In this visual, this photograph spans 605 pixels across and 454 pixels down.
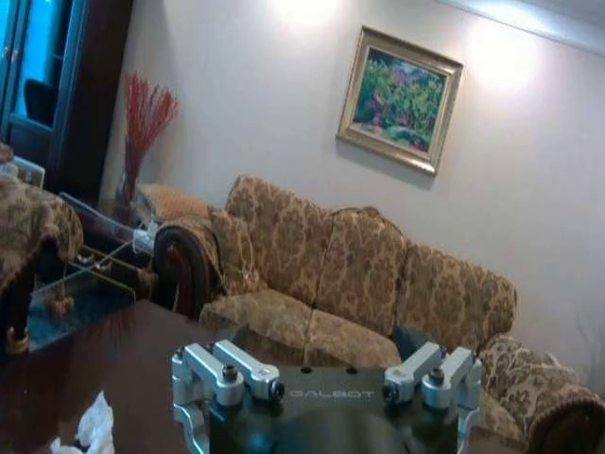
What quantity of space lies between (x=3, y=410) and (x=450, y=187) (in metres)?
2.423

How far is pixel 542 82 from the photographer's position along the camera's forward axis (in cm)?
221.5

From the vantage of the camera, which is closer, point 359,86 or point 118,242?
point 118,242

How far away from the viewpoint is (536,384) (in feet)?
4.890

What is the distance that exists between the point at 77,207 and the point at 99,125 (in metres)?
0.778

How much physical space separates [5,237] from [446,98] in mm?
2494

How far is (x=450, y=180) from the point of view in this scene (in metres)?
2.288

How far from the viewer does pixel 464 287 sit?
6.523 feet

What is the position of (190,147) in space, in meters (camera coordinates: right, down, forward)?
(-0.920, -0.484, 2.429)

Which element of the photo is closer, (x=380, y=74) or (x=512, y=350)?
(x=512, y=350)

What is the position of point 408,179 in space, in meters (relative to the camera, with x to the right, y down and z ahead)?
(0.772, -0.280, 2.318)

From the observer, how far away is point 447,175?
7.511ft

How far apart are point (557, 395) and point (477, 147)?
1356 millimetres

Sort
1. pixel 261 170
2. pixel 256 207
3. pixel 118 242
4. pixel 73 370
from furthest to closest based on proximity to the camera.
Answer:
1. pixel 261 170
2. pixel 256 207
3. pixel 118 242
4. pixel 73 370

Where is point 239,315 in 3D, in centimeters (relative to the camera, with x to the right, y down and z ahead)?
(-32.4, 31.5, 148.5)

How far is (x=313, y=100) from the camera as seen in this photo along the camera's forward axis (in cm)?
235.6

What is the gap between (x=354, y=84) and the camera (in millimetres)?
2318

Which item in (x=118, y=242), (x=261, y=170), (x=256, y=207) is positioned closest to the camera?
(x=118, y=242)

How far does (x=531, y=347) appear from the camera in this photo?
2.218 m

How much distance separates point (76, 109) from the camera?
214.2 centimetres

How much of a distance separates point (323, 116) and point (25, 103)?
6.900 feet

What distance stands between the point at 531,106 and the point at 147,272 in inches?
105.36
